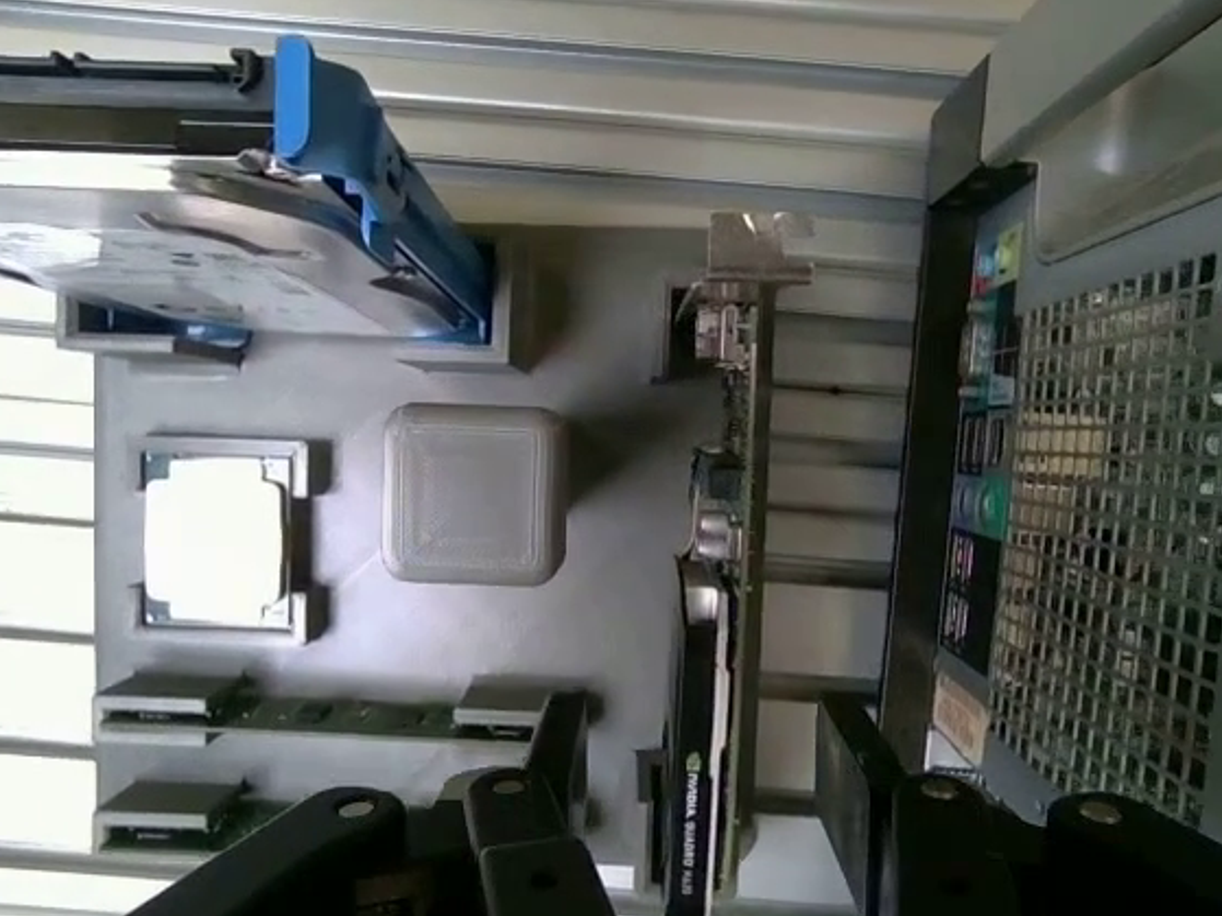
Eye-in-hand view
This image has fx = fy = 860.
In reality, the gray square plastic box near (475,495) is 3 cm wide.
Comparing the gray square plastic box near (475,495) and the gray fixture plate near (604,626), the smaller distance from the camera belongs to the gray square plastic box.
